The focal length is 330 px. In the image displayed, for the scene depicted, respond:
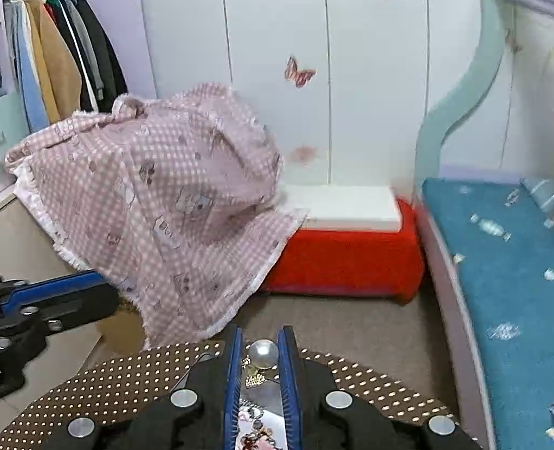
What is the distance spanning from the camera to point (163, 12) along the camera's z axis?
3.779 feet

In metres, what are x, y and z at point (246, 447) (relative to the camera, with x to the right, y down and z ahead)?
(-0.024, 0.193, 0.245)

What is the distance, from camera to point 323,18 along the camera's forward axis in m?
1.115

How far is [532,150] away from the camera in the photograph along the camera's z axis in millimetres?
1173

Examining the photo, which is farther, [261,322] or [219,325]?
[261,322]

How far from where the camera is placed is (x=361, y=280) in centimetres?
127.9

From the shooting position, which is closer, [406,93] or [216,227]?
[216,227]

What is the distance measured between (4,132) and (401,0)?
4.847 ft

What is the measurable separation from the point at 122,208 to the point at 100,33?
87.8 centimetres

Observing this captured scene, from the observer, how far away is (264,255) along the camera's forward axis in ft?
3.941

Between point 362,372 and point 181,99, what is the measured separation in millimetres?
1094

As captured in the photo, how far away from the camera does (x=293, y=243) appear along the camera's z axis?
123.4 cm

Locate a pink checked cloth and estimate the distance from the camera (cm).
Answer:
[160,203], 80.5 cm

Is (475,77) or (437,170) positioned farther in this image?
(437,170)

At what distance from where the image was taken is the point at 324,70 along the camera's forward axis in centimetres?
122.6

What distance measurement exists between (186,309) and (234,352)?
84.1cm

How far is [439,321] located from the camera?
1.217 metres

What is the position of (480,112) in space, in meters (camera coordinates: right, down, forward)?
(0.851, -0.487, 1.162)
